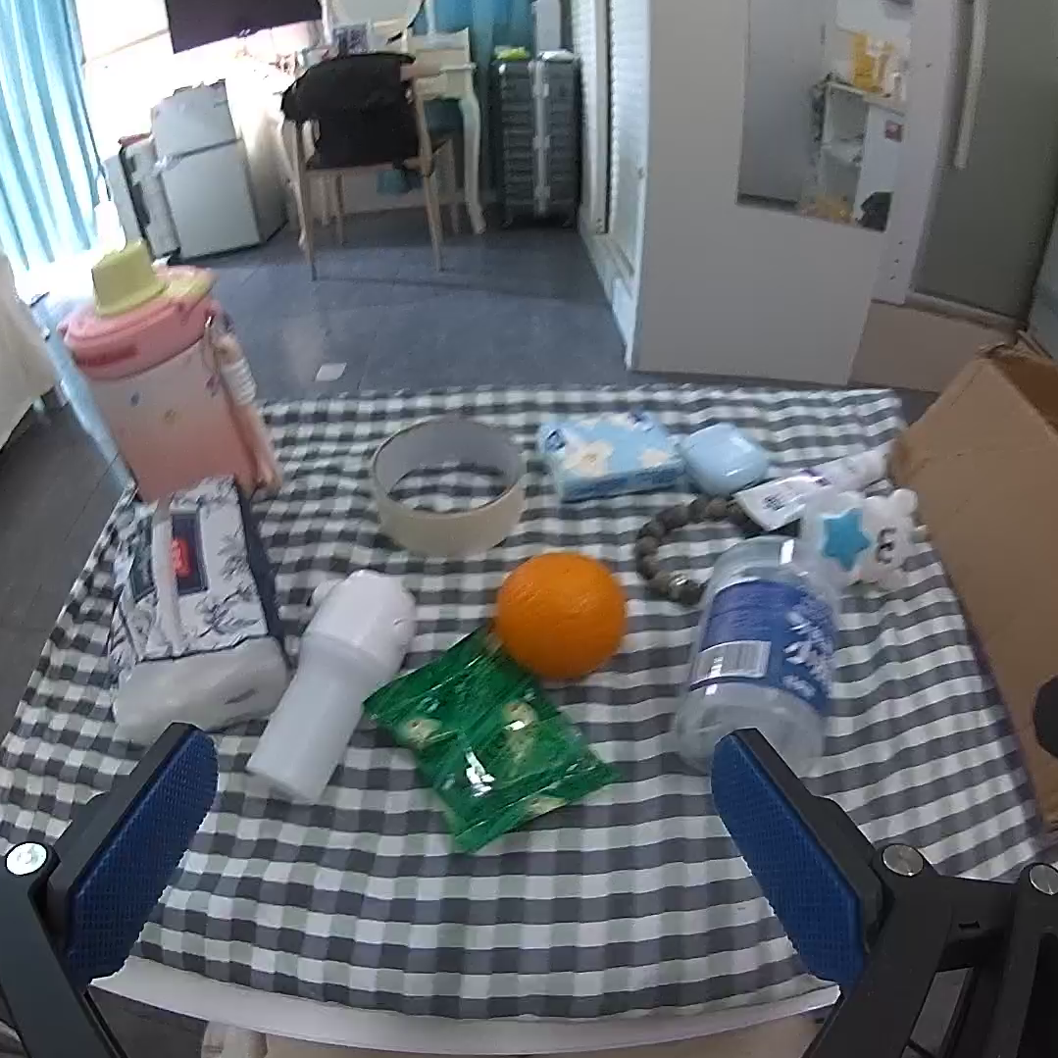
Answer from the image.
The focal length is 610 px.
Laying a cloth over one half of the frame, right or left, which half leaves the white flashlight uncovered? -> Right.
From the camera's view, to catch the patterned tissue pack before it topples sideways into the orange at [560, 614], put the support on its left or right side? -> Right.
Pushing the white flashlight from its right side in the image, would it travel toward the edge or the middle of the photo? -> The edge.
